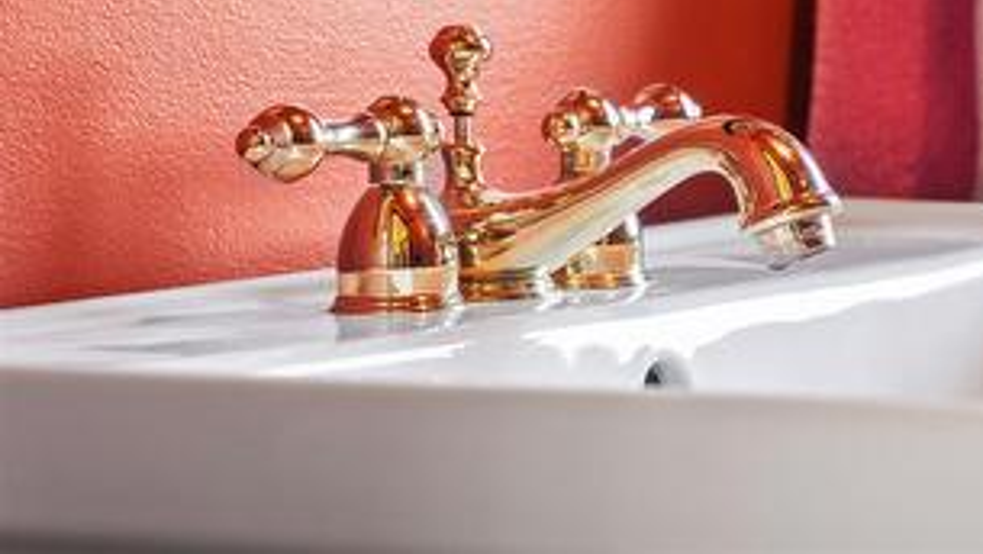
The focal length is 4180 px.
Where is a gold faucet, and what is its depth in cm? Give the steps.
Location: (546, 220)
Opposite edges: (256, 169), (829, 188)
Size in the image = sqrt((829 - 256)^2 + (188 - 169)^2) = 573 px
Real size: about 21.4 cm
Depth = focal length * real size / size in the image = 4180 * 21.4 / 573 = 156.1 cm
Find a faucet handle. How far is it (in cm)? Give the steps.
Location: (352, 136)
Opposite edges: (236, 146), (439, 133)
Size in the image = sqrt((439 - 236)^2 + (146 - 133)^2) = 203 px
Real size: about 7.5 cm
Depth = focal length * real size / size in the image = 4180 * 7.5 / 203 = 154.4 cm
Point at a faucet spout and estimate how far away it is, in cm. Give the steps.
Location: (636, 185)
Opposite edges: (459, 239), (820, 169)
Size in the image = sqrt((820 - 459)^2 + (239 - 169)^2) = 368 px
Real size: about 13.7 cm
Depth = focal length * real size / size in the image = 4180 * 13.7 / 368 = 155.6 cm
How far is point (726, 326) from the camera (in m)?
1.560
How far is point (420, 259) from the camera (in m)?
1.538
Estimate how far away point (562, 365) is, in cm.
146.9
